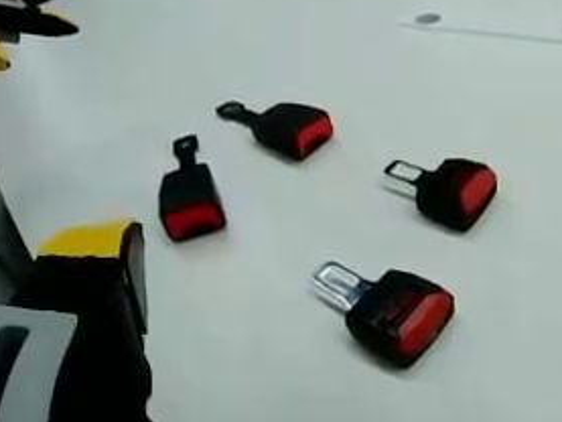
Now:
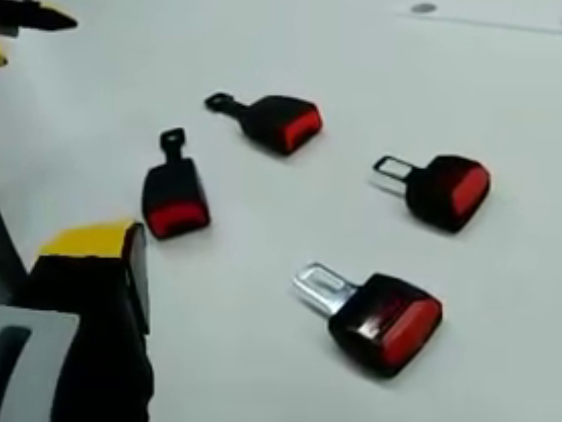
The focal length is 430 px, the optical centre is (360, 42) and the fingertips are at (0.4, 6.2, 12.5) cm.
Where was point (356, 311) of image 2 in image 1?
[371, 305]
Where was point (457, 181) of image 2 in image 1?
[465, 182]
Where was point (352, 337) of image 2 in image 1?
[368, 330]
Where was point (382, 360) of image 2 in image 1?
[398, 350]
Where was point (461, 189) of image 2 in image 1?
[469, 190]
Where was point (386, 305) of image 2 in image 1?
[400, 299]
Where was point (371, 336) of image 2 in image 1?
[387, 327]
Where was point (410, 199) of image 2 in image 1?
[420, 201]
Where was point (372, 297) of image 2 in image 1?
[386, 292]
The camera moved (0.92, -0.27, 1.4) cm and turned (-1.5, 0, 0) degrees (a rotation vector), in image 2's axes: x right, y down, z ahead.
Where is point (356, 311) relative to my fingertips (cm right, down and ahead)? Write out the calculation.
In image 1: (371, 305)
Lens distortion: too large to triangulate
Depth by eye ≈ 19.8 cm
Right of the camera ≈ -0.2 cm
Down from the camera ≈ 14.5 cm
From the fingertips = (right, down, depth) - fingertips = (-0.2, 14.5, 19.8) - (0.4, 6.2, 12.5) = (-0.6, 8.3, 7.3) cm
Between the fingers? no
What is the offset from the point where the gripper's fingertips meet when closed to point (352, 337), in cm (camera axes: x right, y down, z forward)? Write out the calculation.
In image 1: (368, 330)
Lens distortion: too large to triangulate
Depth by eye ≈ 18.7 cm
Right of the camera ≈ -0.4 cm
Down from the camera ≈ 15.6 cm
From the fingertips = (right, down, depth) - fingertips = (-0.4, 15.6, 18.7) - (0.4, 6.2, 12.5) = (-0.8, 9.4, 6.2) cm
Between the fingers? no
